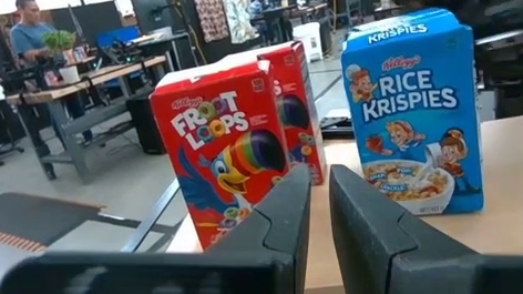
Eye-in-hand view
If we cropped this photo down to only its left half, would the blue cereal box near (407,54) still be in it?
no

Is the blue cereal box near (407,54) less or more of a hazard to an arm working on the right side of the view than to one on the left?
more

